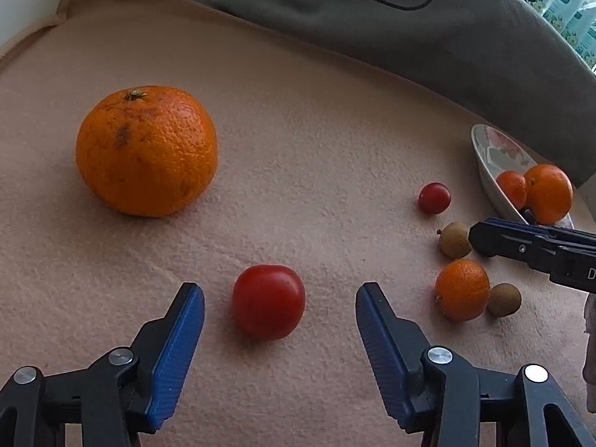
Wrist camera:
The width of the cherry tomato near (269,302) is 0.032m.
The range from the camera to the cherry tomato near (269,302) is 0.133m.
